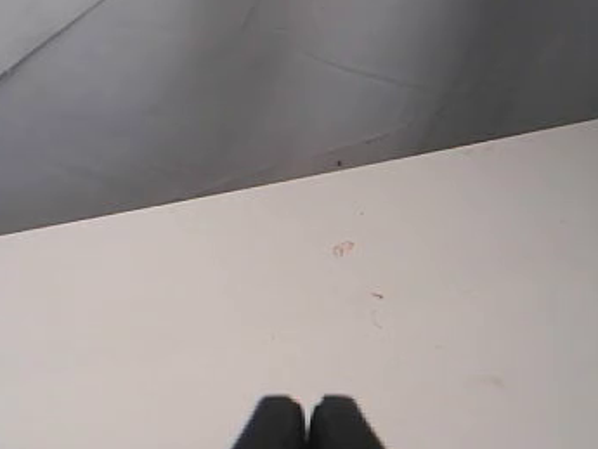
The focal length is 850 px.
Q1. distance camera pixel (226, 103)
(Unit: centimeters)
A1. 98.1 cm from the camera.

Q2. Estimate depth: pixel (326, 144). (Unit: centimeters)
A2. 101.2 cm.

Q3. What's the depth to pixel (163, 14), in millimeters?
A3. 931 mm from the camera.

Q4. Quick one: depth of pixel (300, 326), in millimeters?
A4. Somewhere near 525 mm.

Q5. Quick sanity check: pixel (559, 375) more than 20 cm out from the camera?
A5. Yes.

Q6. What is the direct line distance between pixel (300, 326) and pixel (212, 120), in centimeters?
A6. Roughly 50.9 cm.

